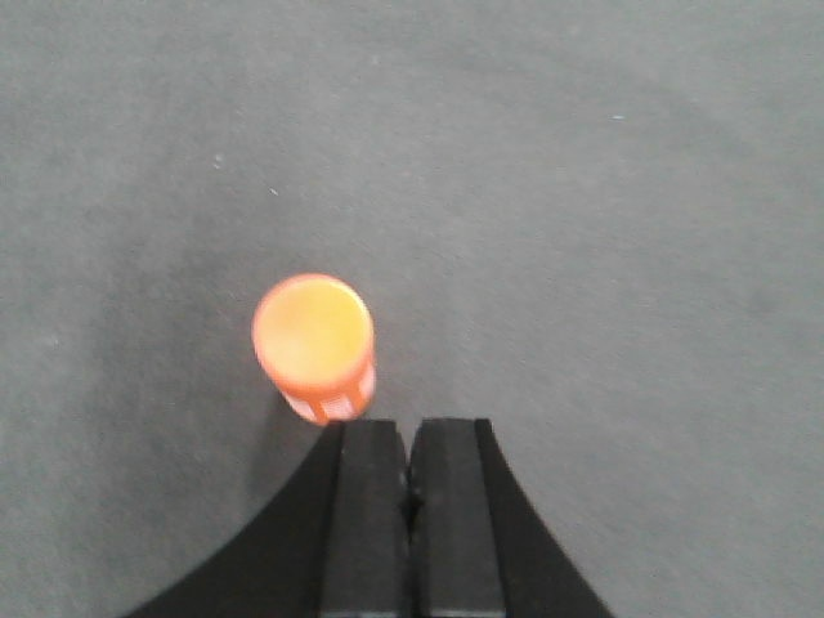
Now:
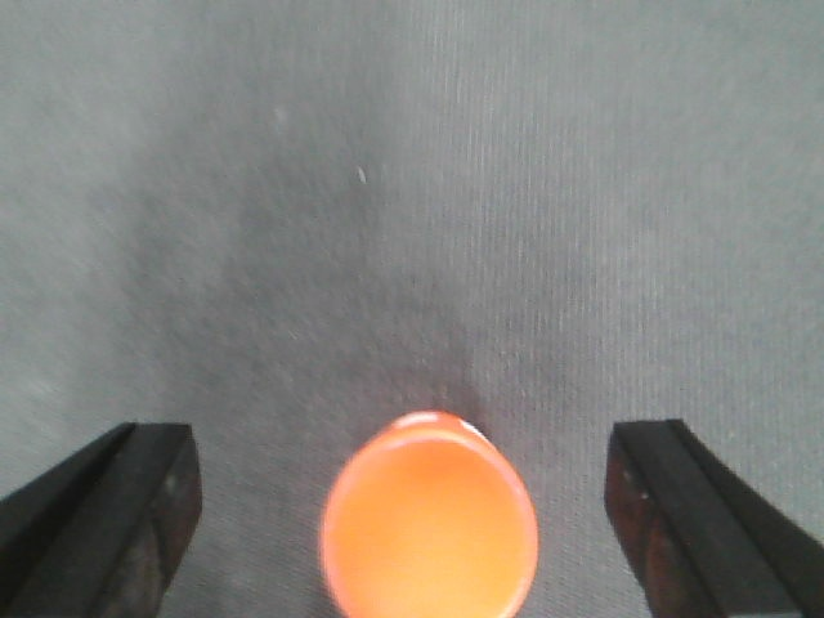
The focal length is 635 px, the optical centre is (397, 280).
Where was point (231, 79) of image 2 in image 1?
[185, 137]
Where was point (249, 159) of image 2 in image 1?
[199, 185]
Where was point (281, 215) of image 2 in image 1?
[221, 219]
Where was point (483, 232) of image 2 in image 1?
[355, 222]
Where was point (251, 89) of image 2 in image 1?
[200, 143]
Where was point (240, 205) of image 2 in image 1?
[193, 214]
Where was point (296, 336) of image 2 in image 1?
[234, 294]
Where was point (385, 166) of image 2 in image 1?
[291, 186]
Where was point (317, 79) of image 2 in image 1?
[244, 136]
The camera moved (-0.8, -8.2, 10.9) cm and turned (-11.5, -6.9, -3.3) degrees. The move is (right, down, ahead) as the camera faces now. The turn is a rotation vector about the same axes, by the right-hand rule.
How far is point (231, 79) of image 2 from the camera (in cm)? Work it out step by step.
In image 1: (185, 137)
Lens distortion: small
With the camera's turn undone = (185, 137) rotated by (11.5, 6.9, 3.3) degrees = (268, -9)
Disparity in y = -9 - 79 = -88 px
Pixels from centre = -9 - 280 = -289 px
Depth = (focal length × move down - pixels from centre × move ahead) / disparity = (635 × (-8.2) - (-289) × 10.9) / (-88) = (-5207 - (-3150.1)) / (-88) = -2056.9 / (-88) = 23.4 cm
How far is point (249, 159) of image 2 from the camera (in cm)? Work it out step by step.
In image 1: (199, 185)
Lens distortion: small
With the camera's turn undone = (199, 185) rotated by (11.5, 6.9, 3.3) degrees = (282, 44)
Disparity in y = 44 - 159 = -115 px
Pixels from centre = 44 - 280 = -236 px
Depth = (focal length × move down - pixels from centre × move ahead) / disparity = (635 × (-8.2) - (-236) × 10.9) / (-115) = (-5207 - (-2572.4)) / (-115) = -2634.6 / (-115) = 22.9 cm
